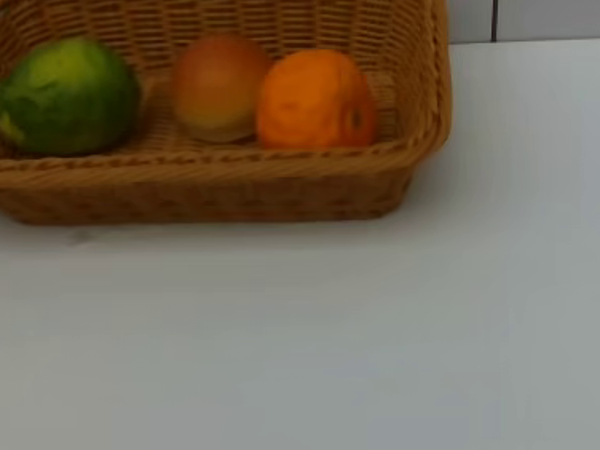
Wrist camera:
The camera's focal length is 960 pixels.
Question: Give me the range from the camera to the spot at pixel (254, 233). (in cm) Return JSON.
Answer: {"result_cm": 57.5}

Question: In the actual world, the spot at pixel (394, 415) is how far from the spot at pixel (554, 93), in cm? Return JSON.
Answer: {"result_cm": 29.4}

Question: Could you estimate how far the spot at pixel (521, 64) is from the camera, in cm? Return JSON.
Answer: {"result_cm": 68.7}

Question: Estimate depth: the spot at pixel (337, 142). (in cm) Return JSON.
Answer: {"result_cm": 55.2}

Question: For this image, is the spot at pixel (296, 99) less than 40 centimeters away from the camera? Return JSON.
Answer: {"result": false}

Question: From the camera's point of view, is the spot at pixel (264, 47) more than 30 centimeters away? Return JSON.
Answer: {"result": true}

